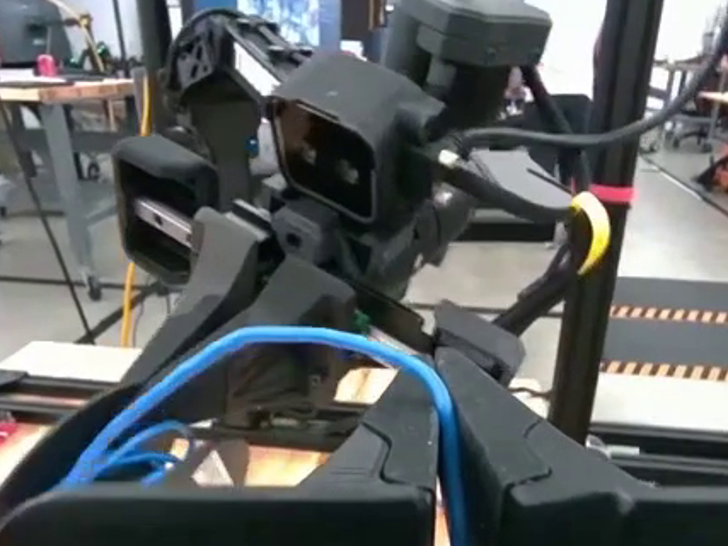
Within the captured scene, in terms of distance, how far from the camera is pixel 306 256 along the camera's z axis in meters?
0.21

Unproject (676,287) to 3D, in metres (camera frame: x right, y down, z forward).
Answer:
(1.523, 0.071, 2.626)

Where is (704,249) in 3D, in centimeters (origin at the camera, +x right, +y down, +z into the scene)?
(200.4, -13.5, 315.5)

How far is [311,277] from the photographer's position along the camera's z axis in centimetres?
19.6

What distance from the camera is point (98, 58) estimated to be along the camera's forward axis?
298.4 centimetres

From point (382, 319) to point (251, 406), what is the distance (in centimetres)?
5.6

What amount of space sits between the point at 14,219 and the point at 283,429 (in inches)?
143.90

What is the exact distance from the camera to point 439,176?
0.644ft

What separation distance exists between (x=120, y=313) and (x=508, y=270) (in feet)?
6.43

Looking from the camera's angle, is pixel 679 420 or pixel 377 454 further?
pixel 679 420

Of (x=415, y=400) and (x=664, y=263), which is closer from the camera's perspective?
(x=415, y=400)

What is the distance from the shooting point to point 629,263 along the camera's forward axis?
2956mm

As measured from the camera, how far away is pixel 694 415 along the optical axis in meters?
1.71

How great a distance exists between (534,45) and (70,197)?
2930 millimetres

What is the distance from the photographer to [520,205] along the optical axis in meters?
0.20

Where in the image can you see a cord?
[263, 335]

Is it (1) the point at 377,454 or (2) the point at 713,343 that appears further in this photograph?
(2) the point at 713,343

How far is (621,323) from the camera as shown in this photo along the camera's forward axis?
231.3cm
